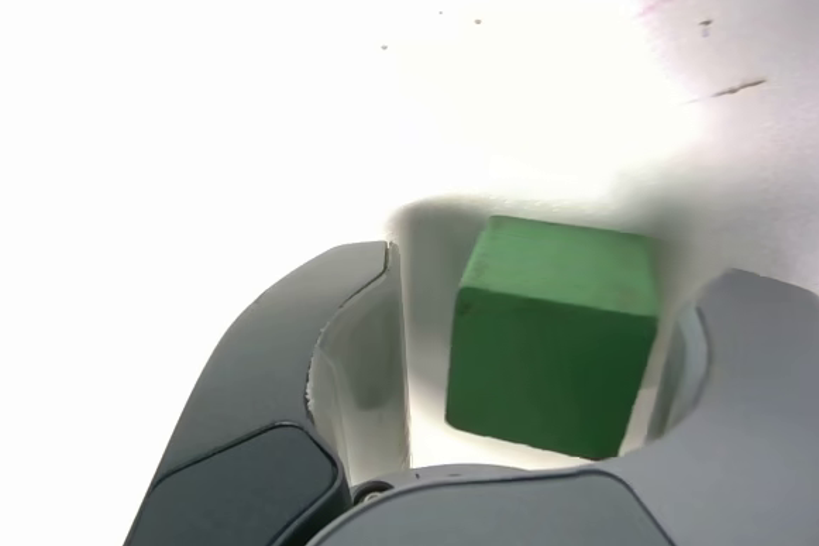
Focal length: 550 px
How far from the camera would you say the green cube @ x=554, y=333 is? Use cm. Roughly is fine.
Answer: Its depth is about 11 centimetres.
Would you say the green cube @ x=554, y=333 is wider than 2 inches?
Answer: no
